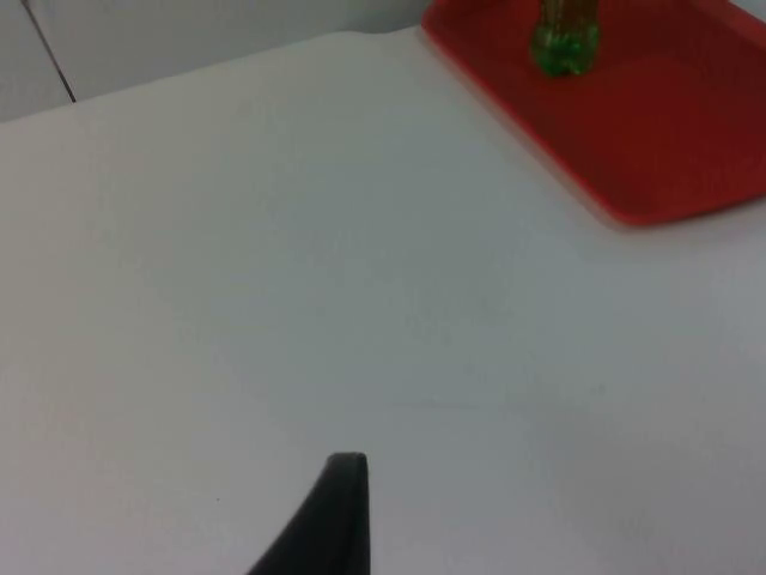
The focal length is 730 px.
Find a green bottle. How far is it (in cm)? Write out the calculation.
Pixel: (565, 38)
Endpoints: (532, 38), (599, 38)
Apparent size = 599 − 532 = 67 px
Real size ≈ 5.7 cm
Depth = focal length × real size ÷ apparent size = 730 × 5.7 ÷ 67 = 62.1 cm
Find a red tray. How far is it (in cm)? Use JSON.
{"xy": [658, 131], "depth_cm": 59.5}
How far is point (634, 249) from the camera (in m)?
0.52
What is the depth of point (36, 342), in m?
0.52
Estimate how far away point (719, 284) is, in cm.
49.2
